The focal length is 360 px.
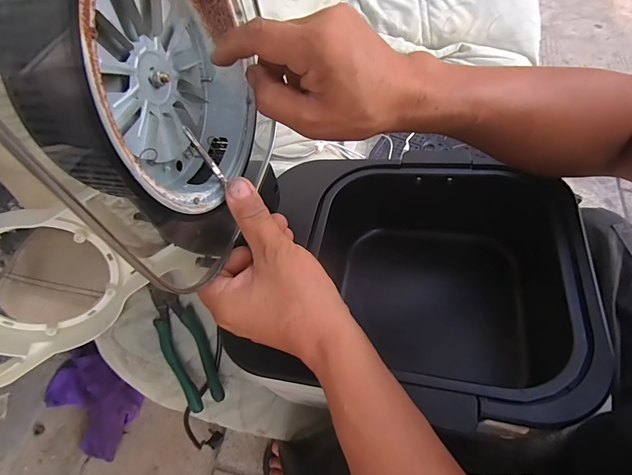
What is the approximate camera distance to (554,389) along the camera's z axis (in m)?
0.27

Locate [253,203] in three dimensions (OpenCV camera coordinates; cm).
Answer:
(-5.0, -2.7, 28.3)

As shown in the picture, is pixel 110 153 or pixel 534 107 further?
pixel 534 107

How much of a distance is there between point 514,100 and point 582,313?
0.607ft

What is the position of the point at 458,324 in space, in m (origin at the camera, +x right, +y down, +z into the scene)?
(0.178, 0.109, 0.447)

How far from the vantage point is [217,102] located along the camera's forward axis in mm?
323

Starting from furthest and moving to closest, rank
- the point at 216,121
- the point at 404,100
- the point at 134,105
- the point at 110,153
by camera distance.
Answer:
1. the point at 216,121
2. the point at 404,100
3. the point at 134,105
4. the point at 110,153

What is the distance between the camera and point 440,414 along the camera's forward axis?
276 millimetres

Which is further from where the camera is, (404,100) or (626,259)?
(626,259)

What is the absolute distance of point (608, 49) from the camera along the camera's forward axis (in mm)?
1479

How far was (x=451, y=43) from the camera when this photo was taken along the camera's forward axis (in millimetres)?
830

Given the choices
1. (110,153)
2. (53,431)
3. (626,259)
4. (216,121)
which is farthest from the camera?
(53,431)

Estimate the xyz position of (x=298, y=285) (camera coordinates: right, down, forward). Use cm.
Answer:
(-1.3, 3.4, 25.9)

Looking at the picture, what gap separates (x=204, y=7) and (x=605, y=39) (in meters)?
1.93

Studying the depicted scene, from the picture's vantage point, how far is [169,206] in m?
0.23

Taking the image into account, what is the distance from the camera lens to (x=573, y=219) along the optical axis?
340 mm

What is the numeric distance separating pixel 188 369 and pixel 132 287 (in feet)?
0.42

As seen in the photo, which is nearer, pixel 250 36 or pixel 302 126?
pixel 250 36

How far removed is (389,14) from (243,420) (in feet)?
2.95

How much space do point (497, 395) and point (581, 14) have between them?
2.10m

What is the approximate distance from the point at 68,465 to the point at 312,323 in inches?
30.85

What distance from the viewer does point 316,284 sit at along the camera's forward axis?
0.868 feet

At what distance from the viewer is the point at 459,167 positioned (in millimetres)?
419
